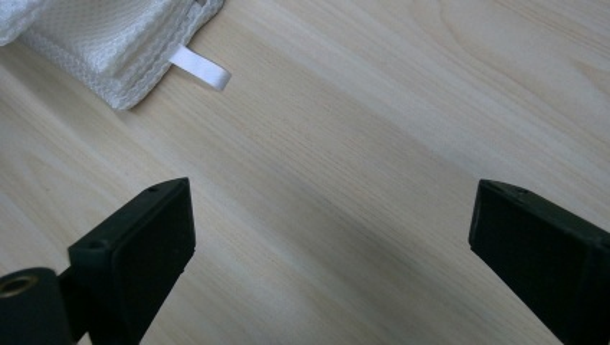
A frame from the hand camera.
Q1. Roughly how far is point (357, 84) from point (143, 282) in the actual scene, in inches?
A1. 4.9 in

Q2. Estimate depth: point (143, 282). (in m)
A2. 0.067 m

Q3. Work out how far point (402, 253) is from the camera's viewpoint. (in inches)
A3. 5.5 in

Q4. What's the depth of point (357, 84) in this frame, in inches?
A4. 6.0 in

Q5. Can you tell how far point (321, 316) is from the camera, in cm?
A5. 13.9 cm

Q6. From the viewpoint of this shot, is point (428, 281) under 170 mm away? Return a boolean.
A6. true

